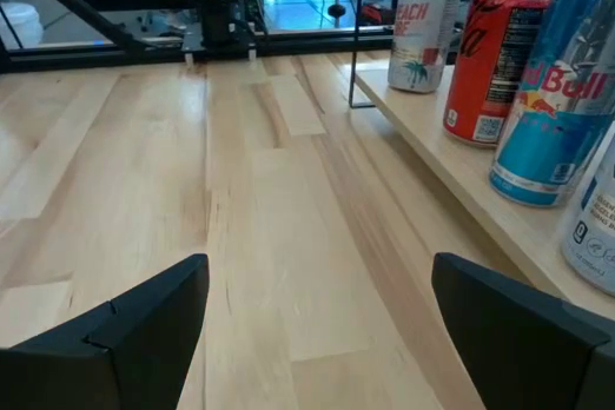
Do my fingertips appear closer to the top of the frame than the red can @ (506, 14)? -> No.
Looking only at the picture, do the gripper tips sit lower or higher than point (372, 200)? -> The gripper tips are lower in the picture.
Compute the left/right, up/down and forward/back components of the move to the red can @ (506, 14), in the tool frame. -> It's 5.2 inches to the right, 3.3 inches up and 7.2 inches forward.
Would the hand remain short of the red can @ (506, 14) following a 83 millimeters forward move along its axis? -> yes
